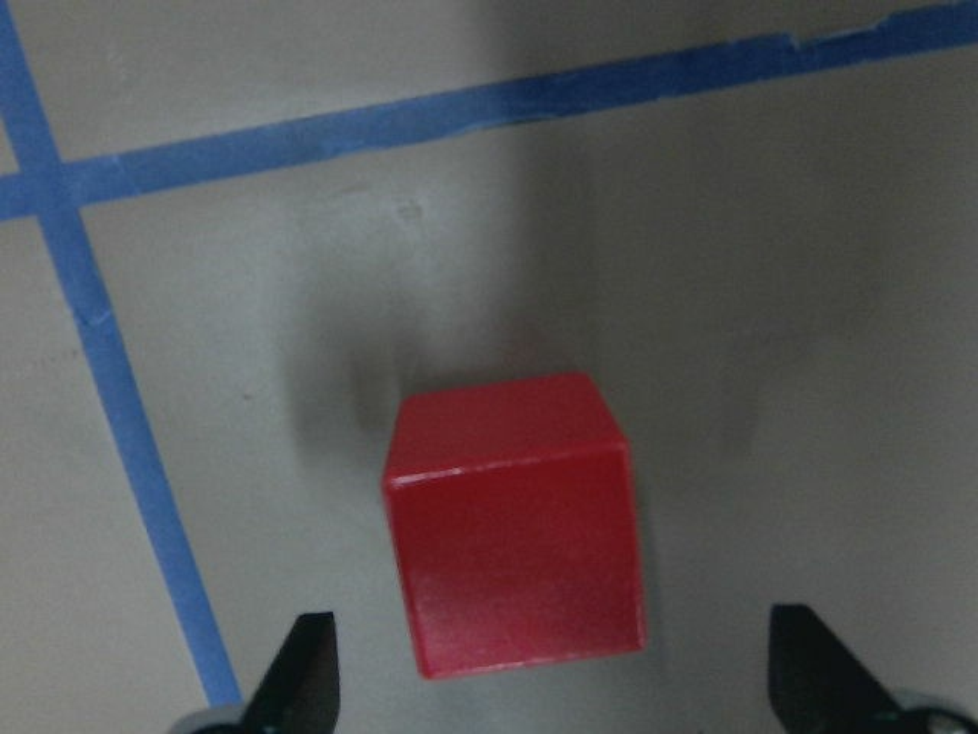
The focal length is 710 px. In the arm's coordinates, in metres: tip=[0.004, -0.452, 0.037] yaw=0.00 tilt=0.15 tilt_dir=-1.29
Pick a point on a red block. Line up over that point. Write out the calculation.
Red block: pixel (511, 496)
Going straight down, the gripper lands at: (548, 624)
Offset right in the image ≈ -0.008 m
Offset up in the image ≈ 0.037 m
Image right, in the arm's axes = (cos(yaw), sin(yaw)) = (cos(0.00), sin(0.00)) = (1.000, 0.000)
Image up, in the arm's axes = (-sin(yaw), cos(yaw)) = (0.000, 1.000)
Move = offset right × image right + offset up × image up = -0.008 × (1.000, 0.000) + 0.037 × (0.000, 1.000) = (-0.008, 0.037) m
Target = tip + move = (0.004, -0.452) + (-0.008, 0.037) = (-0.004, -0.415) m
Length of the move = √((-0.008)² + 0.037²) = 0.038 m
Lined up before the move (within 0.02 m)? 0.038 ≥ 0.02, so no
